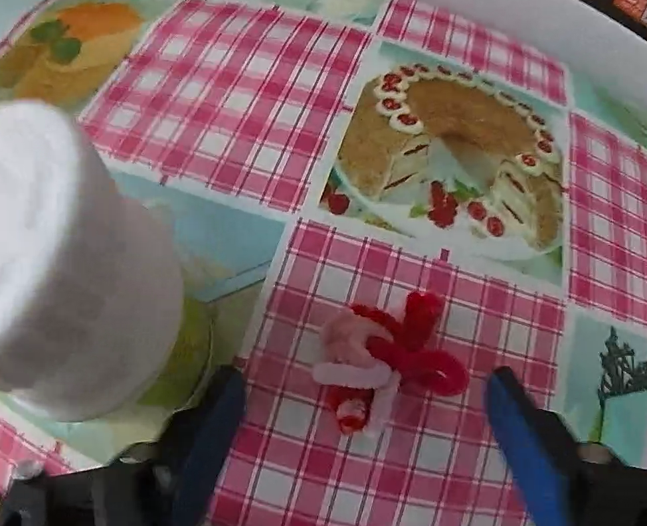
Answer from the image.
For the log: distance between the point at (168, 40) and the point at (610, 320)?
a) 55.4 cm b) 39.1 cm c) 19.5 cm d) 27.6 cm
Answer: d) 27.6 cm
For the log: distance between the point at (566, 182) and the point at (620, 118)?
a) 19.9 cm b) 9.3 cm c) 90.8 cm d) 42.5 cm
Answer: b) 9.3 cm
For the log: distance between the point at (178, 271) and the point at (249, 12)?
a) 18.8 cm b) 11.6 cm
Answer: a) 18.8 cm
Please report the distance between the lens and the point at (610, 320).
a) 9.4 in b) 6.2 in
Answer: b) 6.2 in
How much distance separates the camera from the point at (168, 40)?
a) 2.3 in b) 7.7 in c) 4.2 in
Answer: b) 7.7 in
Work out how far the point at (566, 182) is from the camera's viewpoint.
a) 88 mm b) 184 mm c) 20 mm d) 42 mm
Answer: b) 184 mm
